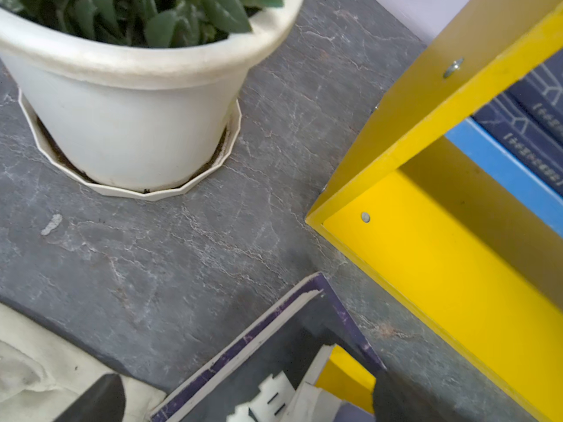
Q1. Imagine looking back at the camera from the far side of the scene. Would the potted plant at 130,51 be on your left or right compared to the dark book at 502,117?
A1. right

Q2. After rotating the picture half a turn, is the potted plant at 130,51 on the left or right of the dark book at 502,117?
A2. right

